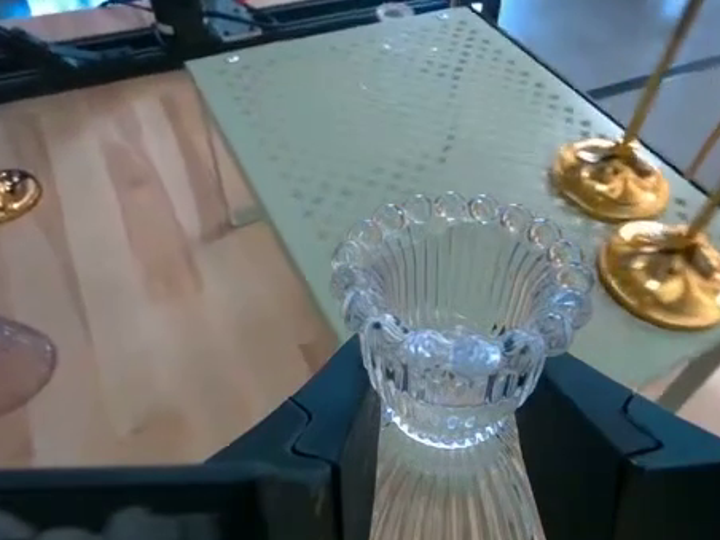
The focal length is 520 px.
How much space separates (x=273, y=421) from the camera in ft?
0.227

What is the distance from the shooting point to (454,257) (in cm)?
10.6

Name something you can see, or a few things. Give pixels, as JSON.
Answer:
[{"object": "clear glass holder", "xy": [459, 330]}]

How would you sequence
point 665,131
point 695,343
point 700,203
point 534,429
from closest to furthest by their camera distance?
point 534,429 < point 695,343 < point 700,203 < point 665,131

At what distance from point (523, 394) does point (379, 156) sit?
0.238 meters

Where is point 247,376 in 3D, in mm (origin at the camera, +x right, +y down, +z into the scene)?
(-81, 78, 387)

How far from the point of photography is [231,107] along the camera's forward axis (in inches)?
13.05

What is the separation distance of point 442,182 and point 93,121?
45.3 centimetres

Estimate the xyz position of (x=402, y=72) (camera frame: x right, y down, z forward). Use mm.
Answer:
(31, -140, 367)

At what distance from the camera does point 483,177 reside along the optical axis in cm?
29.9

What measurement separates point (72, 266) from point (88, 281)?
22 mm

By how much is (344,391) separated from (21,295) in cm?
44.3

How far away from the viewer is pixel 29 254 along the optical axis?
1.511ft

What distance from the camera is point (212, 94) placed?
339mm

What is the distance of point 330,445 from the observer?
0.206 ft

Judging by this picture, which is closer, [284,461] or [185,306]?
[284,461]

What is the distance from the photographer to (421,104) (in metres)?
0.344

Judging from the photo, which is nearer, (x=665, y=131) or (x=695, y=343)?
(x=695, y=343)
